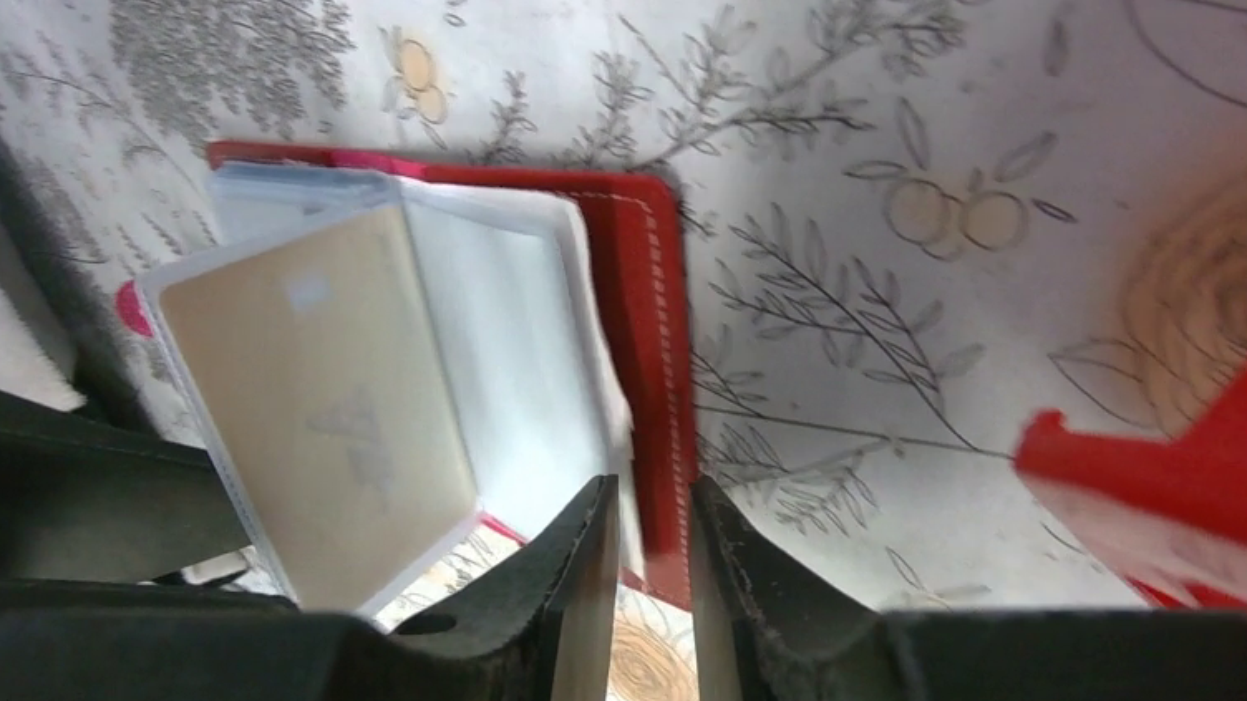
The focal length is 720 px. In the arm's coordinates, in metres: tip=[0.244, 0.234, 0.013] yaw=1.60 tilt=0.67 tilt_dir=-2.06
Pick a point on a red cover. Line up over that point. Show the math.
Red cover: pixel (625, 203)
Where the gripper would land: (672, 471)
Error right in the image ≈ -0.010 m
Error up in the image ≈ 0.057 m
Image right, in the arm's axes = (cos(yaw), sin(yaw)) = (cos(1.60), sin(1.60)) = (-0.029, 1.000)
Image up, in the arm's axes = (-sin(yaw), cos(yaw)) = (-1.000, -0.029)
Move = error right × image right + error up × image up = -0.010 × (-0.029, 1.000) + 0.057 × (-1.000, -0.029) = (-0.057, -0.012) m
Goal = tip + move = (0.244, 0.234) + (-0.057, -0.012) = (0.187, 0.222) m
Length of the move = √((-0.057)² + (-0.012)²) = 0.058 m
Lined up already (within 0.02 m)? 0.058 ≥ 0.02, so no
